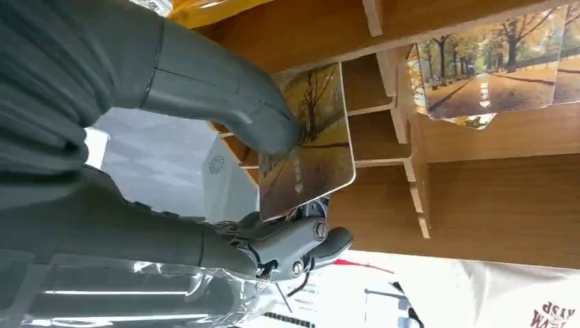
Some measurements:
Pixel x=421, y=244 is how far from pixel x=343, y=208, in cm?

6.4 cm

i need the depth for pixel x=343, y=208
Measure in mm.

237 mm

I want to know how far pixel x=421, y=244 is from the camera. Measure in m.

0.194 m

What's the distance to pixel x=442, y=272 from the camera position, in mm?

623 mm

